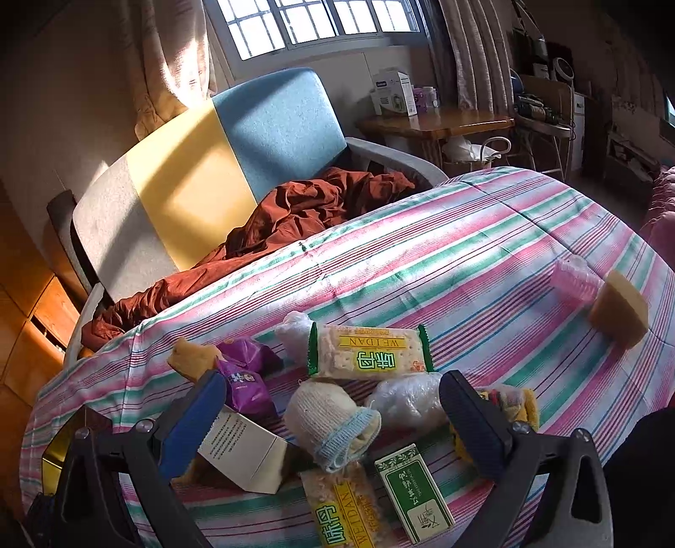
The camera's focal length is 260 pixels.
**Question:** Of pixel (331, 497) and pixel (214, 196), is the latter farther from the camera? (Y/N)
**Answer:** Y

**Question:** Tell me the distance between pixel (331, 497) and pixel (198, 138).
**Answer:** 96.2cm

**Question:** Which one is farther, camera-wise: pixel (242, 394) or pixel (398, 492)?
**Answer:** Pixel (242, 394)

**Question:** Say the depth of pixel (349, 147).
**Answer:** 82.9cm

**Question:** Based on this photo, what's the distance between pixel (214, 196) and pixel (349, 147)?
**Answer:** 50.8cm

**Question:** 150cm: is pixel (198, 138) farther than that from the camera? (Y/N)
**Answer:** N

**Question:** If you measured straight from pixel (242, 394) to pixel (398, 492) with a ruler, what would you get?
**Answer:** 14.1cm

